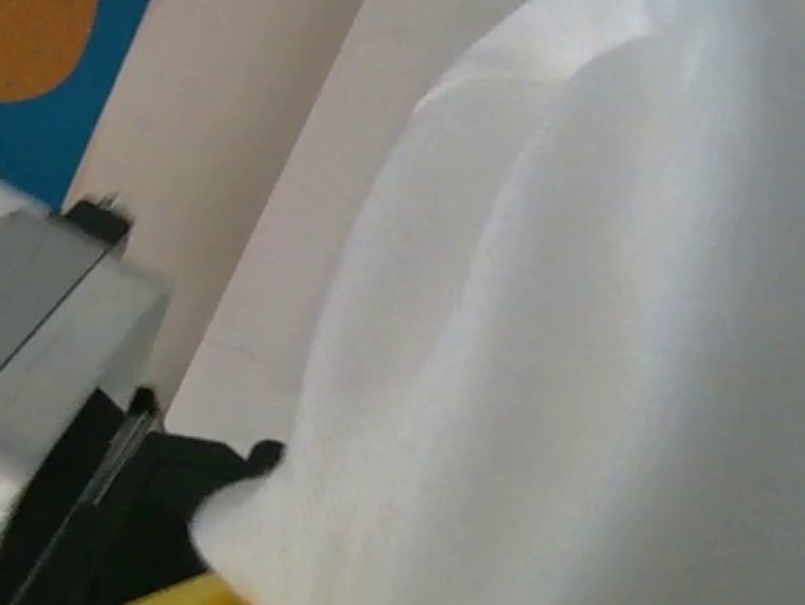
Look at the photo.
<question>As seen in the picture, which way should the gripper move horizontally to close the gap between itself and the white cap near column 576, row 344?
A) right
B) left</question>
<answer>A</answer>
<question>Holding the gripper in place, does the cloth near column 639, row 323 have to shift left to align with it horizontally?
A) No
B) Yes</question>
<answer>B</answer>
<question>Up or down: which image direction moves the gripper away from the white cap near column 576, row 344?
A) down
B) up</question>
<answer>A</answer>
